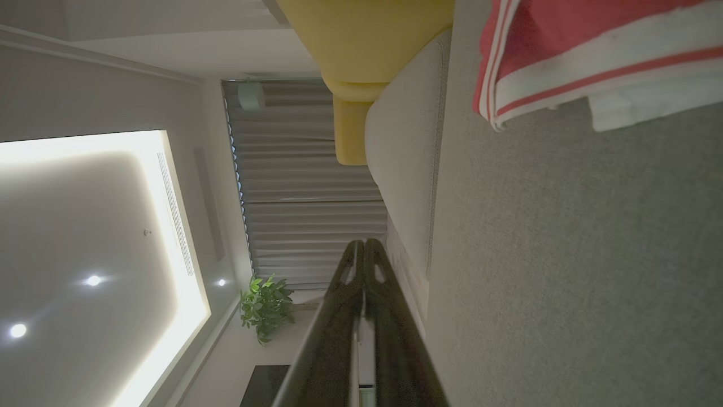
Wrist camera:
Query: The point at x=387, y=132 is less than 6 ft from camera, true?
Result: yep
Query: closer one? the point at x=326, y=54 / the point at x=173, y=143
Result: the point at x=326, y=54
Query: What's the depth of the point at x=236, y=219 in this frame? Round it.
Result: 13 ft
Query: The point at x=576, y=238 and the point at x=213, y=341: which one is nearer to the camera?
Result: the point at x=576, y=238
Query: depth of the point at x=82, y=66
Round it.
Result: 6 ft
Query: how far away is the point at x=173, y=143 from the point at x=82, y=66
Round it.
Result: 3 ft
